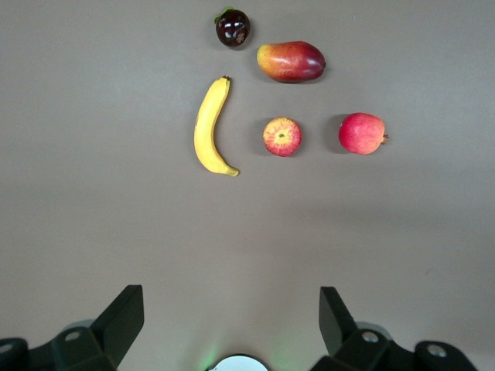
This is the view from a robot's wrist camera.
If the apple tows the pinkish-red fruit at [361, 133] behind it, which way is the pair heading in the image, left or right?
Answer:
Left
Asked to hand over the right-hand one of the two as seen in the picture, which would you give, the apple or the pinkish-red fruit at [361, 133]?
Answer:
The pinkish-red fruit
